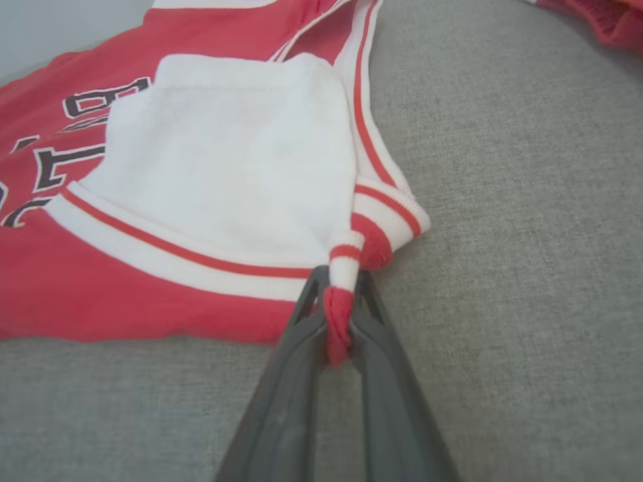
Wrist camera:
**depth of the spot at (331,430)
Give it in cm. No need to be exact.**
9 centimeters

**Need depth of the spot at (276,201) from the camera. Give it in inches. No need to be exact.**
5 inches

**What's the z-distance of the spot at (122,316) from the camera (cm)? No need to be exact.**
12 centimeters

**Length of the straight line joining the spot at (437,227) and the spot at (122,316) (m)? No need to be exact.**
0.12 meters

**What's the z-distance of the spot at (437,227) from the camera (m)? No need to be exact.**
0.11 meters

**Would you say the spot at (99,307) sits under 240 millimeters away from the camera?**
yes

